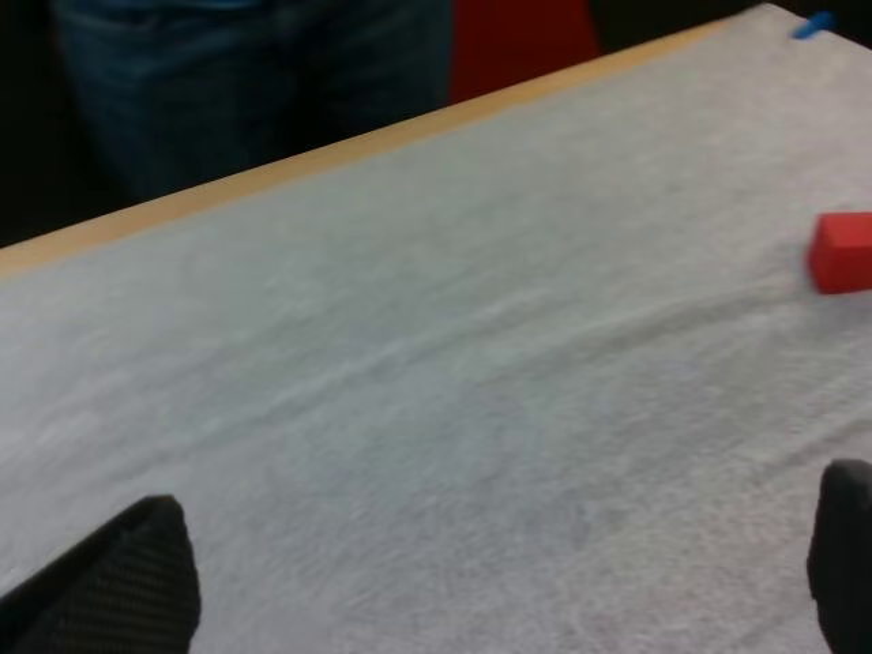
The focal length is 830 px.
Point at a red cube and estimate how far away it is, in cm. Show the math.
Pixel: (839, 255)
Endpoints: (839, 213), (839, 292)
Apparent size = 292 - 213 = 79 px
Actual size ≈ 5.2 cm
Distance = focal length × actual size / apparent size = 830 × 5.2 / 79 = 54.6 cm
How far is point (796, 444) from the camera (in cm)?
46.7
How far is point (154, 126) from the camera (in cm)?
76.2
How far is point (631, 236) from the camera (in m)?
0.617
